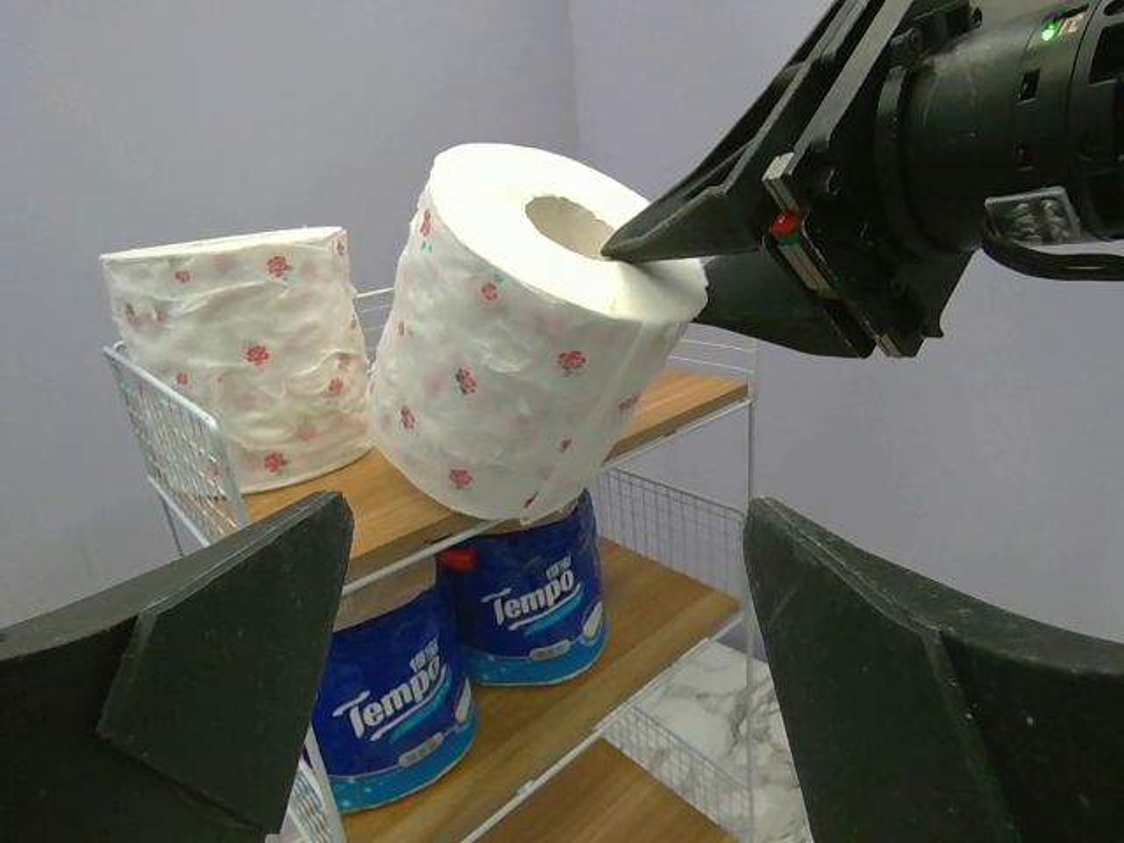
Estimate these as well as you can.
[request] Give the true size of the bare paper towel roll seen at (524, 343) along its longest axis. Give it in cm.
[reply] 14.7
[request] How far is the white roll seen at (243, 324) away from the bare paper towel roll seen at (524, 343)? Give it in cm.
[reply] 15.2
[request] What's the depth of the white roll seen at (243, 324) in this frame? Give it in cm.
[reply] 30.5
[request] Planning a pinch grasp on the bare paper towel roll seen at (524, 343): how wide is it? Give it in cm.
[reply] 9.8
